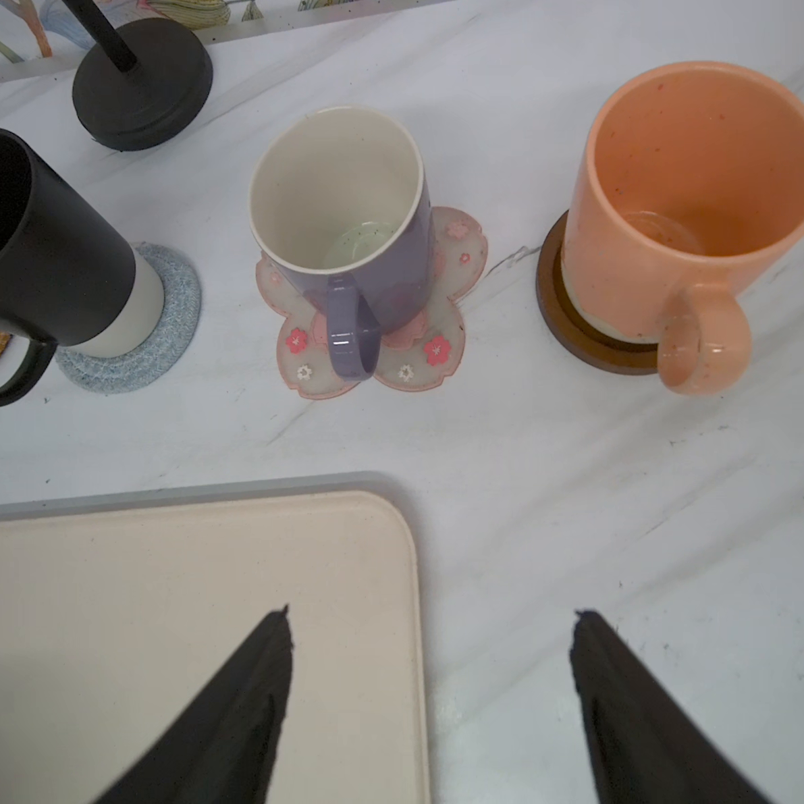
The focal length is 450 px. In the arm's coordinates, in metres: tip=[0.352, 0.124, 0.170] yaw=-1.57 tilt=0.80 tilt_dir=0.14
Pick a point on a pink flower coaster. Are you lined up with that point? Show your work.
Pink flower coaster: at (430, 352)
Where the gripper would land, going straight down: (465, 582)
Gap right in the image ≈ -0.018 m
Gap up in the image ≈ 0.123 m
Image right, in the arm's axes = (cos(yaw), sin(yaw)) = (cos(-1.57), sin(-1.57)) = (0.001, -1.000)
Image up, in the arm's axes = (-sin(yaw), cos(yaw)) = (1.000, 0.001)
Move = gap right × image right + gap up × image up = -0.018 × (0.001, -1.000) + 0.123 × (1.000, 0.001) = (0.123, 0.018) m
New position = tip + move = (0.352, 0.124) + (0.123, 0.018) = (0.475, 0.142) m
Distance to move = √(0.123² + 0.018²) = 0.124 m
Lined up (within 0.02 m)? 0.124 ≥ 0.02, so no
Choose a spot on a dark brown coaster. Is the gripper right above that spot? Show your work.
Dark brown coaster: at (551, 301)
Where the gripper would land, going straight down: (465, 582)
Gap right in the image ≈ 0.056 m
Gap up in the image ≈ 0.145 m
Image right, in the arm's axes = (cos(yaw), sin(yaw)) = (cos(-1.57), sin(-1.57)) = (0.001, -1.000)
Image up, in the arm's axes = (-sin(yaw), cos(yaw)) = (1.000, 0.001)
Move = gap right × image right + gap up × image up = 0.056 × (0.001, -1.000) + 0.145 × (1.000, 0.001) = (0.145, -0.056) m
New position = tip + move = (0.352, 0.124) + (0.145, -0.056) = (0.497, 0.068) m
Distance to move = √(0.145² + (-0.056)²) = 0.155 m
Lined up (within 0.02 m)? 0.155 ≥ 0.02, so no
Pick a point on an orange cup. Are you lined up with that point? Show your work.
Orange cup: at (697, 210)
Where the gripper would land, going straight down: (465, 582)
Gap right in the image ≈ 0.132 m
Gap up in the image ≈ 0.178 m
Image right, in the arm's axes = (cos(yaw), sin(yaw)) = (cos(-1.57), sin(-1.57)) = (0.001, -1.000)
Image up, in the arm's axes = (-sin(yaw), cos(yaw)) = (1.000, 0.001)
Move = gap right × image right + gap up × image up = 0.132 × (0.001, -1.000) + 0.178 × (1.000, 0.001) = (0.178, -0.132) m
New position = tip + move = (0.352, 0.124) + (0.178, -0.132) = (0.530, -0.008) m
Distance to move = √(0.178² + (-0.132)²) = 0.222 m
Lined up (within 0.02 m)? 0.222 ≥ 0.02, so no
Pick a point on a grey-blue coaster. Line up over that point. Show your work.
Grey-blue coaster: at (170, 316)
Where the gripper would land, going straight down: (465, 582)
Gap right in the image ≈ -0.192 m
Gap up in the image ≈ 0.154 m
Image right, in the arm's axes = (cos(yaw), sin(yaw)) = (cos(-1.57), sin(-1.57)) = (0.001, -1.000)
Image up, in the arm's axes = (-sin(yaw), cos(yaw)) = (1.000, 0.001)
Move = gap right × image right + gap up × image up = -0.192 × (0.001, -1.000) + 0.154 × (1.000, 0.001) = (0.154, 0.192) m
New position = tip + move = (0.352, 0.124) + (0.154, 0.192) = (0.506, 0.316) m
Distance to move = √(0.154² + 0.192²) = 0.246 m
Lined up before moving (within 0.02 m)? 0.246 ≥ 0.02, so no
